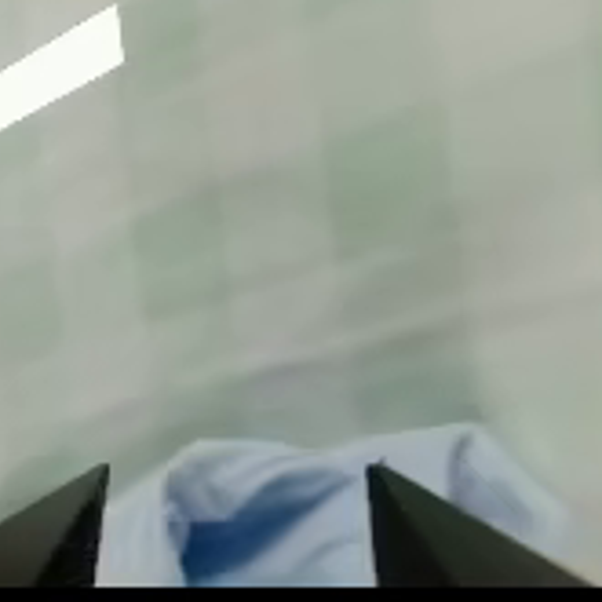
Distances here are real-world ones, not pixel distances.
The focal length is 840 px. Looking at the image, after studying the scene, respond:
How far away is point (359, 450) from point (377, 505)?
0.240 feet

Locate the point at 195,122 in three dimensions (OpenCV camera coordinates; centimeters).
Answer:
(-3.8, -6.4, 29.7)

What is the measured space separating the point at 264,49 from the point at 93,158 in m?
0.080

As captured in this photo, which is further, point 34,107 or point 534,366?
point 34,107

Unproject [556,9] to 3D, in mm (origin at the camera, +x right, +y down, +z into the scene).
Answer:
(70, -80, 241)

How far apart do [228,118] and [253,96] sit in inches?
0.47

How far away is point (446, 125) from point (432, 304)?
5.3 cm

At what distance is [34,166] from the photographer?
33.0 centimetres

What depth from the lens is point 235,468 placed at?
0.910 ft

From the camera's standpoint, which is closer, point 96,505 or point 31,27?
point 96,505

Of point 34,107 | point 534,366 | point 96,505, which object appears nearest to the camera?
point 96,505

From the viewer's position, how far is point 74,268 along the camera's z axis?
0.317 meters

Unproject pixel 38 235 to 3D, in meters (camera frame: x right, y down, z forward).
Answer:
(-0.104, -0.026, 0.327)

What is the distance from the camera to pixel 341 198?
0.880 feet

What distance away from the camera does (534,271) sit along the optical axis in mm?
239

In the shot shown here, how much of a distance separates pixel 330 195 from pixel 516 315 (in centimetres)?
7.0

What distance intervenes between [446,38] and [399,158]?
3.7cm

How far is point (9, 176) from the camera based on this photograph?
1.102 feet

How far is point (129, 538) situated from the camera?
29.5 centimetres

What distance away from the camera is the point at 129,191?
308 mm

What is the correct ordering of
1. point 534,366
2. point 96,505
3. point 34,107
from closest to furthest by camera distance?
point 96,505 → point 534,366 → point 34,107

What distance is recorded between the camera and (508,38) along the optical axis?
0.247 meters
